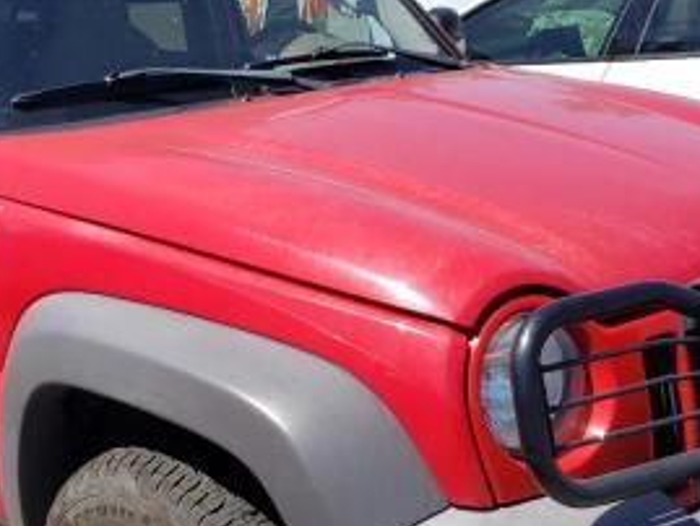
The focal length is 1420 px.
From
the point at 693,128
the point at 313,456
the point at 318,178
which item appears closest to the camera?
the point at 313,456

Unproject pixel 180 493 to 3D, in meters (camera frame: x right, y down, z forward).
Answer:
(-0.31, 0.42, 2.55)

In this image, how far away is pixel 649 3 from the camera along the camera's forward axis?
6.18 meters

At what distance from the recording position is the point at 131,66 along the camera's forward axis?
11.1 feet

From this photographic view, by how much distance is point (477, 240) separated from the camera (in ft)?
7.87

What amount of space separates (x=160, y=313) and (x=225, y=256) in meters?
0.18

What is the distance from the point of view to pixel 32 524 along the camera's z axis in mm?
3020

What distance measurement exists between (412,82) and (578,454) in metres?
1.47

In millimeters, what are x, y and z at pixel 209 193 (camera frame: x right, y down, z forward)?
(-260, -127, 2620)

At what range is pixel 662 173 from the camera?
113 inches

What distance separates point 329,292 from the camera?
92.7 inches

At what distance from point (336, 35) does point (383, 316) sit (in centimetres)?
169

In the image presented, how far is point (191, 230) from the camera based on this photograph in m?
2.56

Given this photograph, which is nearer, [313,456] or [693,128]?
[313,456]

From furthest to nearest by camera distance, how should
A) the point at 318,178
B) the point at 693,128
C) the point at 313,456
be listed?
the point at 693,128 > the point at 318,178 > the point at 313,456

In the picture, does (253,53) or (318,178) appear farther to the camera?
(253,53)

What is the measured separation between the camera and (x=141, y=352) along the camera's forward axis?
252 cm

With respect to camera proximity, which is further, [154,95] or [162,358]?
[154,95]

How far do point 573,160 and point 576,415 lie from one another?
698 mm

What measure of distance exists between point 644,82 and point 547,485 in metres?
4.22

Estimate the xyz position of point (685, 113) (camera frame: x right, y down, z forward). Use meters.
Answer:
(0.79, -0.35, 3.43)

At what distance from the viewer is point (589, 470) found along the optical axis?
2.35 metres

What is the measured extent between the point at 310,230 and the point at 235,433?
14.7 inches
